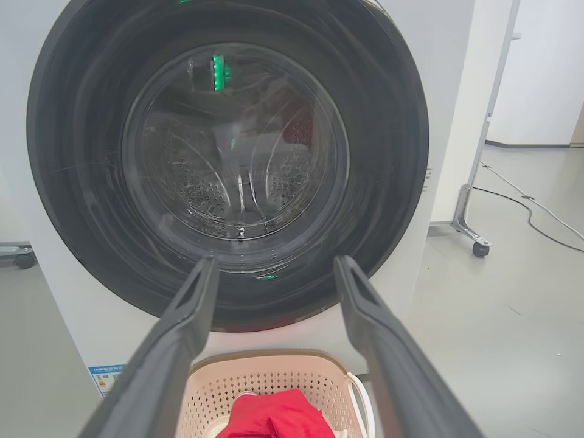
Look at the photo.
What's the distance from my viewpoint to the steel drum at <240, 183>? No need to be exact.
16in

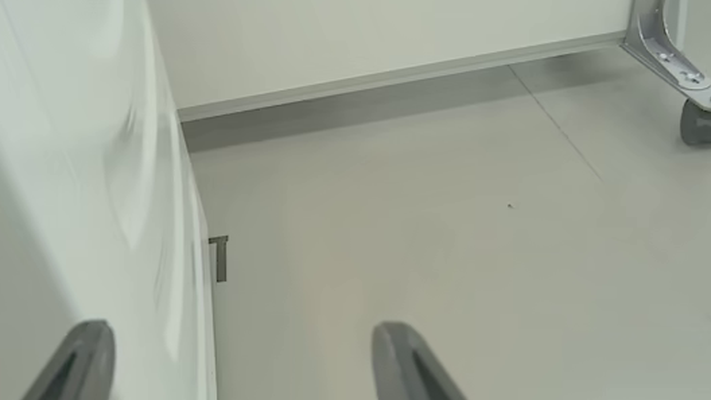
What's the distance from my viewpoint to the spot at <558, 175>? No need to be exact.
30in

